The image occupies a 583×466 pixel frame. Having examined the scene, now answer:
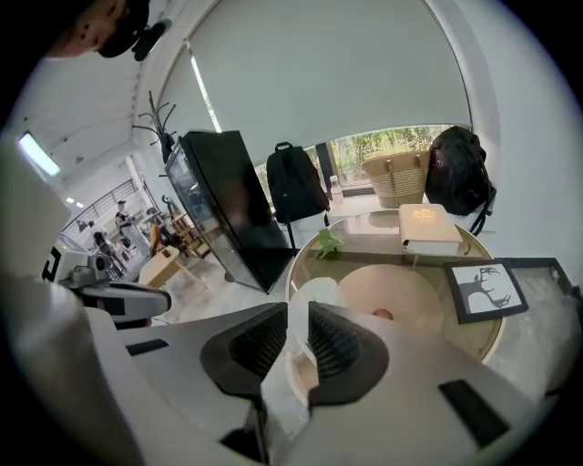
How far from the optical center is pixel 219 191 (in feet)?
2.232

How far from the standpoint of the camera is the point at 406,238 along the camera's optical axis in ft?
1.070

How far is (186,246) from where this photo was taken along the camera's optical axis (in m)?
2.269

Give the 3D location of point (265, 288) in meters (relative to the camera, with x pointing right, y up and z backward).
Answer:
(-0.210, -0.410, -0.983)

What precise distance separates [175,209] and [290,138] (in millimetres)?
2768

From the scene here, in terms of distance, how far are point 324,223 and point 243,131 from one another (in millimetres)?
1032

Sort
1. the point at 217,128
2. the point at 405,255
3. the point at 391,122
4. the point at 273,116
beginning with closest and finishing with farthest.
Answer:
the point at 405,255 → the point at 391,122 → the point at 273,116 → the point at 217,128

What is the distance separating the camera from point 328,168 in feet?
2.991

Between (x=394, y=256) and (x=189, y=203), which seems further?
(x=189, y=203)

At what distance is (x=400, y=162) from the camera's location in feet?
1.738

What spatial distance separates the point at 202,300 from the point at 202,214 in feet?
3.073

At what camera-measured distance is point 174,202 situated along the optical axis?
2.218 metres

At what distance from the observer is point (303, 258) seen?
0.479 meters

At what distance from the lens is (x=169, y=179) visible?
727 millimetres

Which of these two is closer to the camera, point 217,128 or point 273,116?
point 273,116

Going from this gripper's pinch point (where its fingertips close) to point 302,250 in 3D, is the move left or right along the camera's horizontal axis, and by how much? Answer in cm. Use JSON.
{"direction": "right", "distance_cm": 4.1}

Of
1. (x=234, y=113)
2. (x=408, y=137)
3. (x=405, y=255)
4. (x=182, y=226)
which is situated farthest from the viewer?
(x=182, y=226)

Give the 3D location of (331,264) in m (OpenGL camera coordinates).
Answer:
(0.120, -0.096, -0.429)

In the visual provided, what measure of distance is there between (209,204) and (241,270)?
1.689 feet

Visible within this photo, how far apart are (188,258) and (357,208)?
2.871 m

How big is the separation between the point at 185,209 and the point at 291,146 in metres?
0.877

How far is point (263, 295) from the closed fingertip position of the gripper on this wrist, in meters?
1.017

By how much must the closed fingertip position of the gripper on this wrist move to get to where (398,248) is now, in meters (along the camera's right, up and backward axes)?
(0.335, 0.008, -0.264)

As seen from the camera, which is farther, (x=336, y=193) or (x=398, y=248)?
(x=336, y=193)

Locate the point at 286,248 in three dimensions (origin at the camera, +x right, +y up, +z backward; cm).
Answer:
(-6.4, -12.3, -122.7)

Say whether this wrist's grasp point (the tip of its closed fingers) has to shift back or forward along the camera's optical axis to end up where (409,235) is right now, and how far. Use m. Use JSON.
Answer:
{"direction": "forward", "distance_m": 0.223}

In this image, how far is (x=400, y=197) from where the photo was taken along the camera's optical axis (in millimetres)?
597
